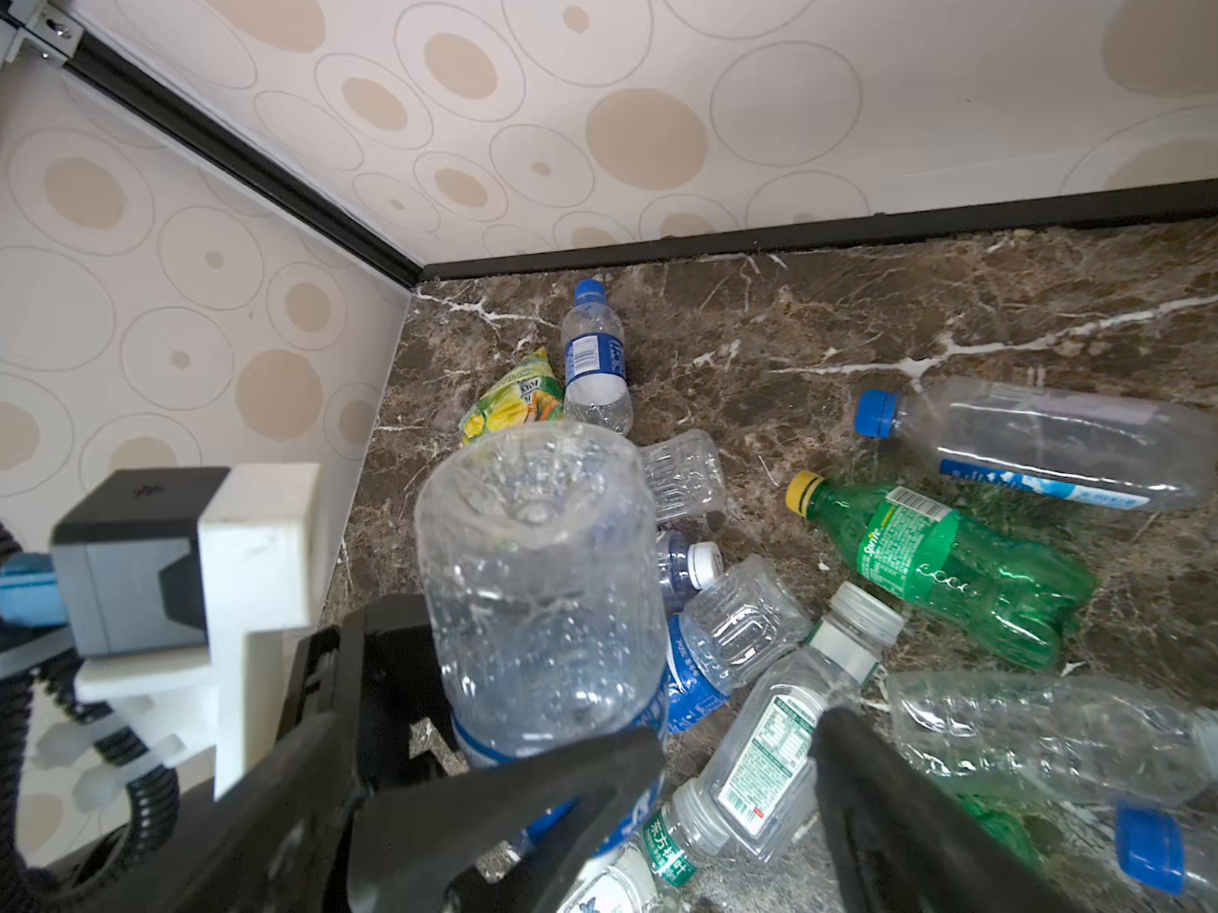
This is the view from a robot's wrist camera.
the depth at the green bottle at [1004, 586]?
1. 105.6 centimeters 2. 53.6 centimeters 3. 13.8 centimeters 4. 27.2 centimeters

4

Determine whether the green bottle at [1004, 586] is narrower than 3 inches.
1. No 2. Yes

2

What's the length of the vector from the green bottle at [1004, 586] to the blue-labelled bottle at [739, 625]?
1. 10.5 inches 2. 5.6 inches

2

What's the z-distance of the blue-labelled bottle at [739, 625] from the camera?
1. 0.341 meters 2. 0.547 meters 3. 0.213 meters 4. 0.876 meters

1

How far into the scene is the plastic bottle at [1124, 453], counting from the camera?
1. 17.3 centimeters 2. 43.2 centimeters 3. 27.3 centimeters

3

